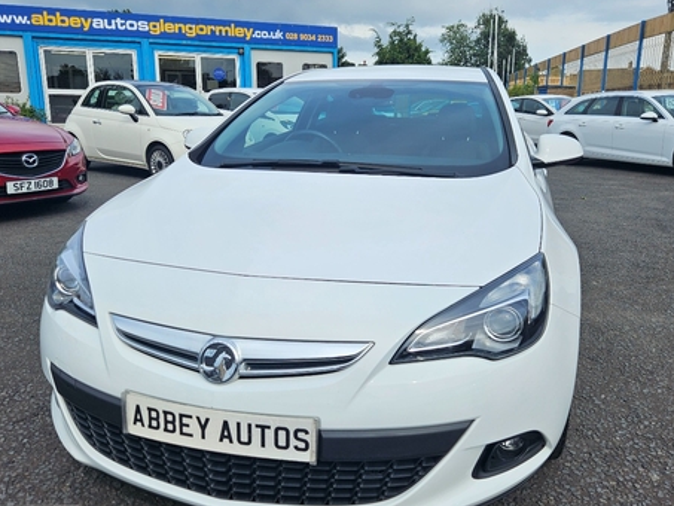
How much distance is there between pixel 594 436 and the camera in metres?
2.32

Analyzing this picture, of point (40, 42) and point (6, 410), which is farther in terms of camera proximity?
point (40, 42)

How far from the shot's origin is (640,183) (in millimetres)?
9039

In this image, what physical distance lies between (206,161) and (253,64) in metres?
16.6

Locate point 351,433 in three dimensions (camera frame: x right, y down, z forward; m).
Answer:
(0.04, 0.44, 1.50)

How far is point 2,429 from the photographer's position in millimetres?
2321

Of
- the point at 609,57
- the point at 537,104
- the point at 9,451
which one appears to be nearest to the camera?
the point at 9,451

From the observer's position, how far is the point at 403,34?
2752cm

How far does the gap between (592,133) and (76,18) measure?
43.3 ft

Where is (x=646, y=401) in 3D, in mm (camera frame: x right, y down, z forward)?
(1286, 615, 2593)

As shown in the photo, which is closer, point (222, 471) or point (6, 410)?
point (222, 471)

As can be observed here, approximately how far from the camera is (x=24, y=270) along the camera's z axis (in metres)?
4.39

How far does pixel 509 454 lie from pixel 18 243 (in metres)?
4.67

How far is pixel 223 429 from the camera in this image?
1542 millimetres

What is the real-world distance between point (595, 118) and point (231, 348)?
423 inches

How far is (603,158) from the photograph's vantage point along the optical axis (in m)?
10.7

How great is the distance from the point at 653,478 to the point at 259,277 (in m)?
1.48

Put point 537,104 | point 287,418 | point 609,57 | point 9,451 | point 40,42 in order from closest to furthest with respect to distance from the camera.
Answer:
point 287,418 < point 9,451 < point 537,104 < point 40,42 < point 609,57

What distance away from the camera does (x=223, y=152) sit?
2812 millimetres

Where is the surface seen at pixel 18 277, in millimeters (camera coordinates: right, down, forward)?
(-2148, 165, 4227)

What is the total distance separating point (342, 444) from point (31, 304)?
9.31 feet

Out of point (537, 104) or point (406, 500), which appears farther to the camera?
point (537, 104)

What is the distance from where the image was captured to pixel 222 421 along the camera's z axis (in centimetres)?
154
